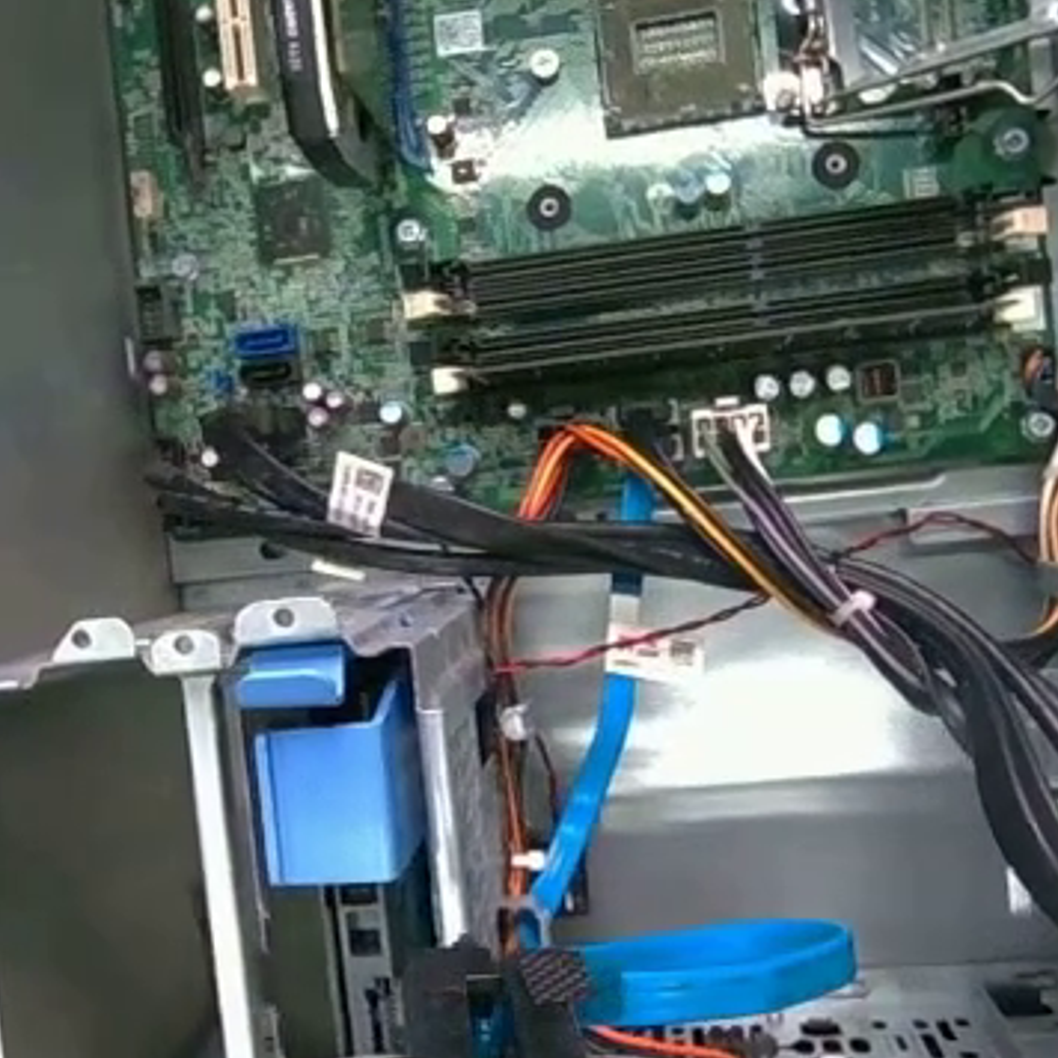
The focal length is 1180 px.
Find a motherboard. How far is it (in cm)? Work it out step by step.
Location: (640, 129)
Endpoints: (129, 163), (1050, 163)
Size in pixels = 1050 − 129 = 921 px
Physical size ≈ 24.9 cm
Distance = focal length × physical size ÷ size in pixels = 1180 × 24.9 ÷ 921 = 31.9 cm
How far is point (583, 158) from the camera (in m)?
0.32
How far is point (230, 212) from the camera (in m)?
0.34
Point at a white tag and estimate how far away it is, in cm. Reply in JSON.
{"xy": [364, 485], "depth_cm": 26.1}
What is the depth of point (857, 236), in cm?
30.1
